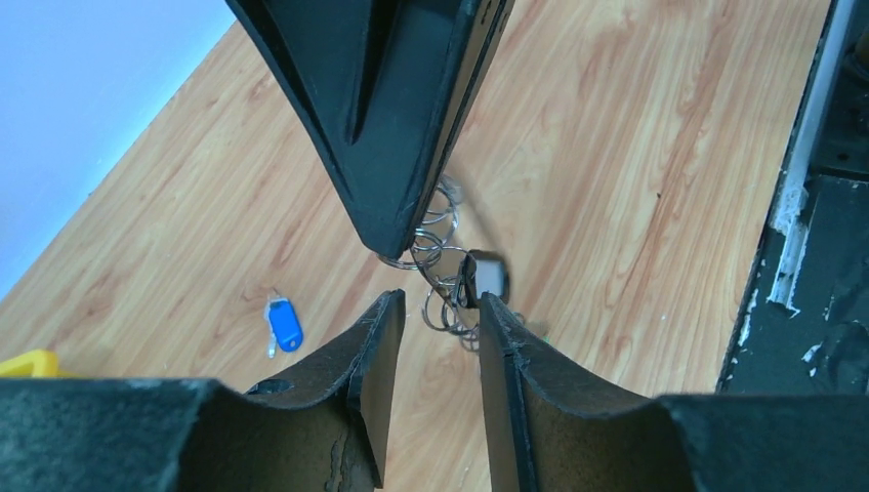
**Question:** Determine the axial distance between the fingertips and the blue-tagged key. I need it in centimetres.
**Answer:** Close to 11.2 cm.

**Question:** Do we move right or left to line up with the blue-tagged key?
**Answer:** Should be left.

